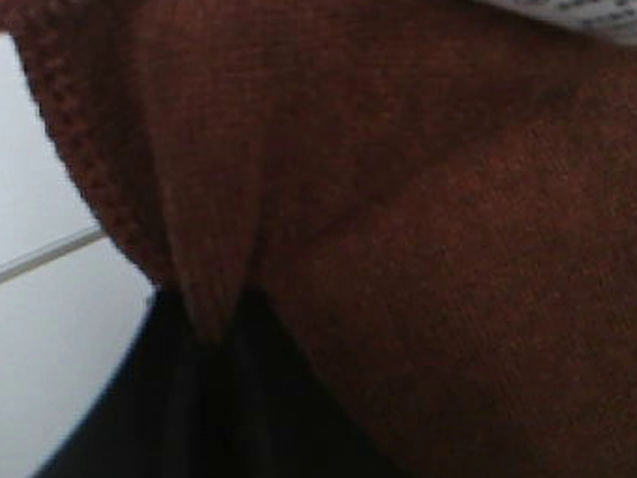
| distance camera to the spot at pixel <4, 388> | 22.7 cm |
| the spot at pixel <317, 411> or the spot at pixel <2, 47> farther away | The spot at pixel <2, 47> |
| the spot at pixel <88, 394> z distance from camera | 23.0 cm |
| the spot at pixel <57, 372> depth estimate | 23.0 cm |
